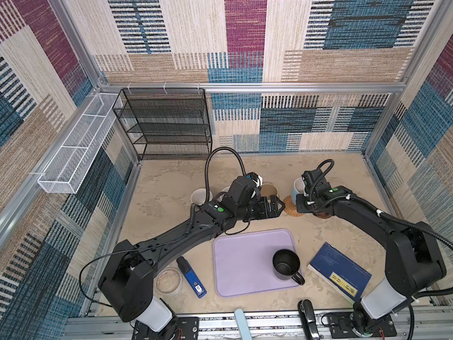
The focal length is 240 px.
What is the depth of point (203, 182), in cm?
69.5
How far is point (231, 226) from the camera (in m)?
0.620
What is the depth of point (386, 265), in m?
0.501
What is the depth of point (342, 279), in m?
0.828
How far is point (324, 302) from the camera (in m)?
0.799
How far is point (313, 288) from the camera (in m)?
0.827
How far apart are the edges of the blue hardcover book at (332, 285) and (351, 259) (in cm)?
12.6
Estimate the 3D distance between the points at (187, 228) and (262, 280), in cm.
44.7
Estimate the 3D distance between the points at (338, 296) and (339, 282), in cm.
4.4
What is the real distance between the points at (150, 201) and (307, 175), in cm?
68.6
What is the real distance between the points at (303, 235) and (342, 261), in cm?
16.3
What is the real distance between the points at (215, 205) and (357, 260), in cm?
60.9
